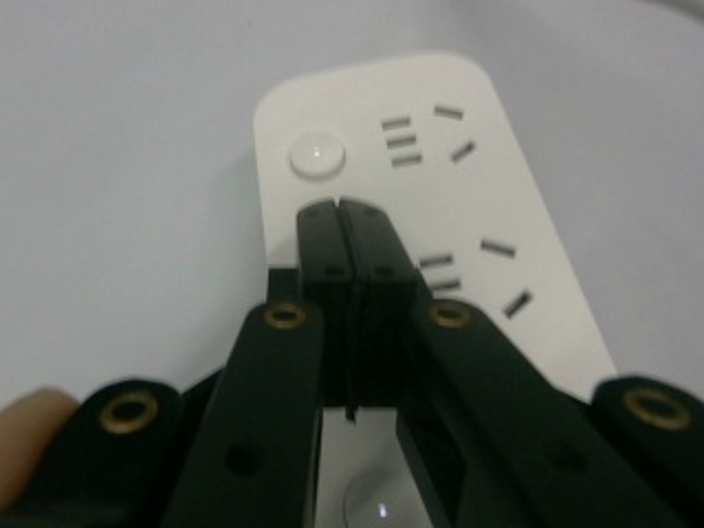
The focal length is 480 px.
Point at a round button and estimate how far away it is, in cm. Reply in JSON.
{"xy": [317, 150], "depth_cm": 13.2}
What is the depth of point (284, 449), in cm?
5.3
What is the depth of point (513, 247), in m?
0.11
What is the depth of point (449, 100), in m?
0.14
